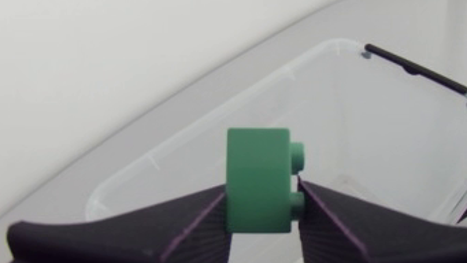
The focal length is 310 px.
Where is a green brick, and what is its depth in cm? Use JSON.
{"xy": [256, 174], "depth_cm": 9.7}
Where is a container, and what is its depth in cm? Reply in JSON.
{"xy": [415, 123], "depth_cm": 25.9}
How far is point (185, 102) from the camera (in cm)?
57.7
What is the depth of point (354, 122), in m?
0.32
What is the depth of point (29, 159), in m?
0.46
